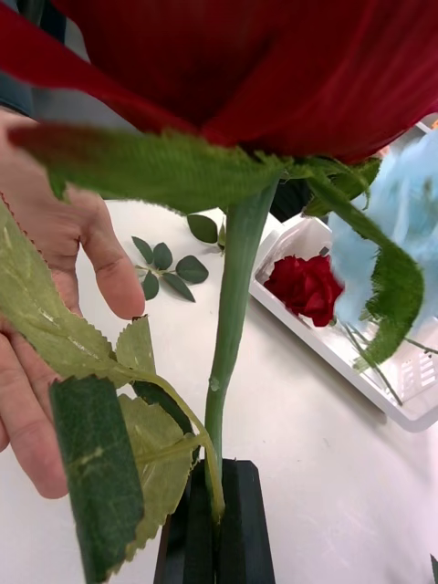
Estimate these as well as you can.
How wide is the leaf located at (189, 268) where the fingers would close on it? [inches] I'd put it at 2 inches.
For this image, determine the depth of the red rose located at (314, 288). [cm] Its depth is about 53 centimetres.
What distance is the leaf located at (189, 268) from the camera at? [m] It's roughly 0.55 metres from the lens.
